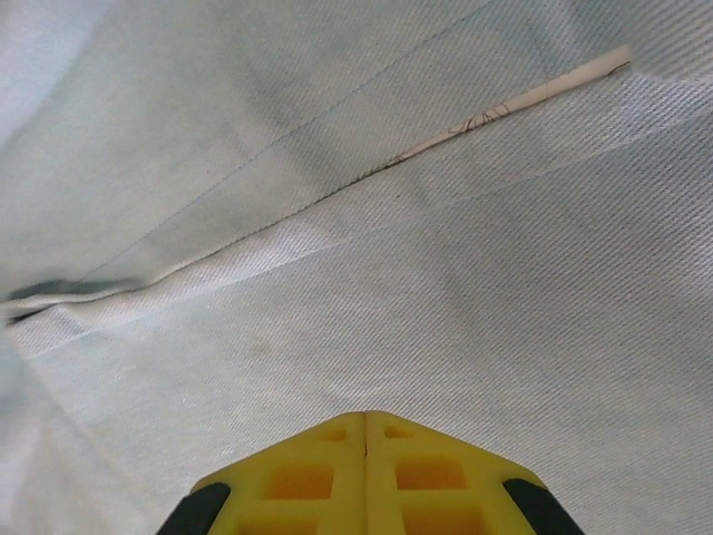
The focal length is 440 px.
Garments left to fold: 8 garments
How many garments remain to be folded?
8 garments
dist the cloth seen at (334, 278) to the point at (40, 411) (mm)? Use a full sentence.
Between the cloth seen at (334, 278) and the point at (40, 411), the distance is 232 mm.
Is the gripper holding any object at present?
The gripper does not appear to be holding anything, as its yellow fingers are closed together with nothing visible between them.
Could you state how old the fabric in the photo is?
The age of the fabric cannot be determined from the photo.
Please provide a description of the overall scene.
A pale, bluish-grey fabric with a diagonal weave and visible stitching fills most of the view. A long slit or fold crosses it diagonally, with a narrow beige strip bearing dark markings showing at the upper right. Yellow gripper fingers with dark parts at their sides appear at the bottom edge.
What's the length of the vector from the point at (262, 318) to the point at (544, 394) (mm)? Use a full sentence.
The direct distance between the point at (262, 318) and the point at (544, 394) works out to 107 mm.
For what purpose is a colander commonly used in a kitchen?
A colander is commonly used to drain water from foods such as pasta or washed vegetables.
